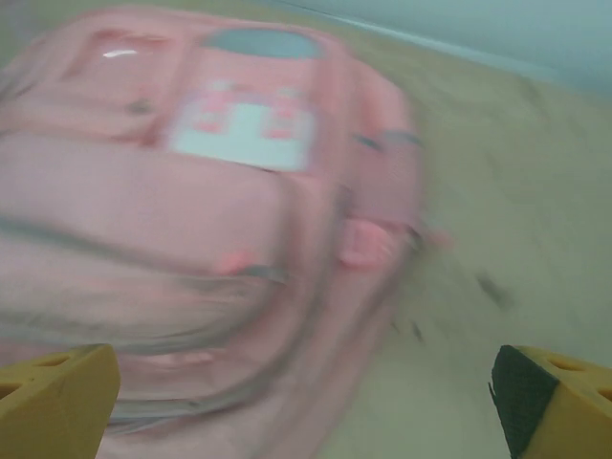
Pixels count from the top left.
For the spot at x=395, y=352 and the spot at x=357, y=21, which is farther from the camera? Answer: The spot at x=357, y=21 lies farther out.
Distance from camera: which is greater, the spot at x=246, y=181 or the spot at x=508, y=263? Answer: The spot at x=508, y=263 is deeper.
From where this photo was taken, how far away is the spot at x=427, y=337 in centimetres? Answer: The camera is 28.3 cm from the spot at x=427, y=337.
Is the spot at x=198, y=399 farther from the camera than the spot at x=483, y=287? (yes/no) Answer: No.
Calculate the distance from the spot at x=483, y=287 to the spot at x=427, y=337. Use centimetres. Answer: Estimated: 6.4 cm.
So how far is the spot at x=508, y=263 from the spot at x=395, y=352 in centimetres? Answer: ~12.4 cm
